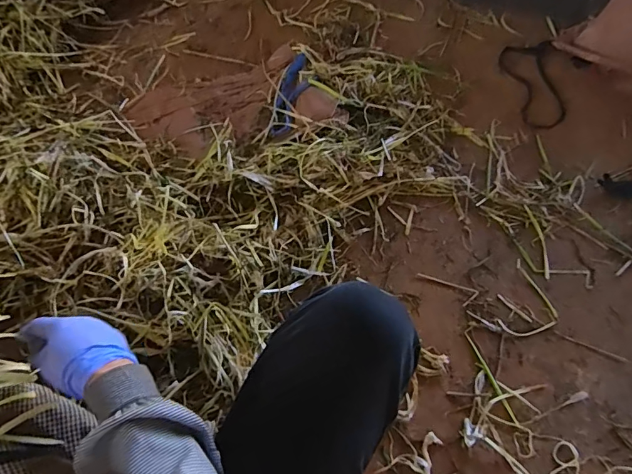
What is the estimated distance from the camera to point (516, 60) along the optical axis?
3.703 feet

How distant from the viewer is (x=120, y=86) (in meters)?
1.14

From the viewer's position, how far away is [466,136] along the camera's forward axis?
3.336ft

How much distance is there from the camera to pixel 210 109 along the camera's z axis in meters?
1.06

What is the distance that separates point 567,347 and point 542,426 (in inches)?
5.87

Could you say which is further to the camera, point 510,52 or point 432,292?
point 510,52

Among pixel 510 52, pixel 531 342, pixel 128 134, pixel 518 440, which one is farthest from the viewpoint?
pixel 510 52

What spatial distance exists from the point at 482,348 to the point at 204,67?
0.95 metres

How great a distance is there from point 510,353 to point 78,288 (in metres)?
0.78

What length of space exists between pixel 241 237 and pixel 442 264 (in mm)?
400

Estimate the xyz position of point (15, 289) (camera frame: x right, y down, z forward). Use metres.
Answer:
(-0.576, 0.101, 0.832)

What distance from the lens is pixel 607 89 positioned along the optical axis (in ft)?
3.48

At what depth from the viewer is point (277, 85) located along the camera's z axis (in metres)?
1.11

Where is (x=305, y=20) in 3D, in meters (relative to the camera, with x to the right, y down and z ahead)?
(-0.032, -0.613, 1.241)

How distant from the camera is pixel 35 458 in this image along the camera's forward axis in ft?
1.34

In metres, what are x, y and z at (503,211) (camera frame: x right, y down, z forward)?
(0.391, -0.053, 0.921)

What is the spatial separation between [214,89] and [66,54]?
0.41 m

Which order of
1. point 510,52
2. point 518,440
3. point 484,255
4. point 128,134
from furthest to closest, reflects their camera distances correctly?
1. point 510,52
2. point 128,134
3. point 484,255
4. point 518,440

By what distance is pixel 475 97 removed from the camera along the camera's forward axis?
107.2 centimetres

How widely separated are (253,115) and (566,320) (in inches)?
31.75

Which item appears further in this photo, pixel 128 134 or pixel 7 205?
pixel 128 134

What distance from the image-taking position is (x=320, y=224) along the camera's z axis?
0.88m

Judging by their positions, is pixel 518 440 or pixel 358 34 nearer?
pixel 518 440
